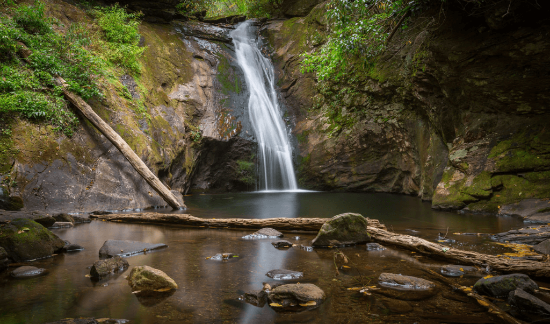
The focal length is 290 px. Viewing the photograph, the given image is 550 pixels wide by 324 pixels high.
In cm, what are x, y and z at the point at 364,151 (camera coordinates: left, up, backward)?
(-391, 46, -1262)

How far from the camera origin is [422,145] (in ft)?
34.1

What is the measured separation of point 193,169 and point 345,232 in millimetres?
9408

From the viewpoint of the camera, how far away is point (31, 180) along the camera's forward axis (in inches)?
263

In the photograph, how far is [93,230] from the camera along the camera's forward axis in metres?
5.48

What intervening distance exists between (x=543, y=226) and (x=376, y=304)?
13.5ft

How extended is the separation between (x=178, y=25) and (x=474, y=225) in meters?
16.8

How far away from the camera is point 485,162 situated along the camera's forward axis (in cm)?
745

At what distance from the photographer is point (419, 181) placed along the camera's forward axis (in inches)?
440

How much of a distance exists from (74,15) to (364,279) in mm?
13147

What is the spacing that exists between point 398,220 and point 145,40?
494 inches

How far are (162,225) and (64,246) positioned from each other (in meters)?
2.20

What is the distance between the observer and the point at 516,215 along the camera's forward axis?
6461 millimetres

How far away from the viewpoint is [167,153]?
395 inches

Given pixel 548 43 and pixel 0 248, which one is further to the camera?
pixel 548 43

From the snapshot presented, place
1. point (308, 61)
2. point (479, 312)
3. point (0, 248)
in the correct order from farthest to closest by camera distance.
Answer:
1. point (308, 61)
2. point (0, 248)
3. point (479, 312)

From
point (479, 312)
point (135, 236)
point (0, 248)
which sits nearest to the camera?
point (479, 312)

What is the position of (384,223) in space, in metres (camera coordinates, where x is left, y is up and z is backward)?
(-2.33, -1.29, -6.15)

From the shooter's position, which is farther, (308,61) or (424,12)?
(308,61)

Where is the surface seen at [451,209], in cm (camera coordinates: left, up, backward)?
(-466, -126, -767)

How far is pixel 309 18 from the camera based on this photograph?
54.5 ft

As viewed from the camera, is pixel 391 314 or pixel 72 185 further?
pixel 72 185

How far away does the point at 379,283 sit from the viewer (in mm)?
2688
